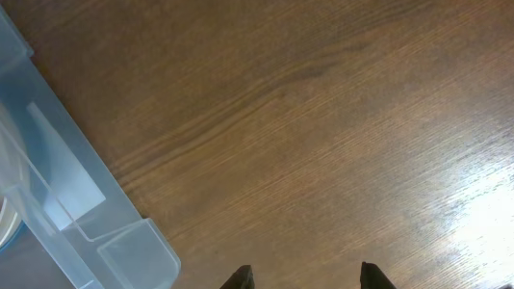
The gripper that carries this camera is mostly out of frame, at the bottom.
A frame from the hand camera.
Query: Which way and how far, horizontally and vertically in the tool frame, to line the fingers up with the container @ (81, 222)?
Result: left: 9.6 inches and down: 5.0 inches
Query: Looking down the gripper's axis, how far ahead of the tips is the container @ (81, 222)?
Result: 8.4 inches
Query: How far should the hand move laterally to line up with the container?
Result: left: 9.6 inches
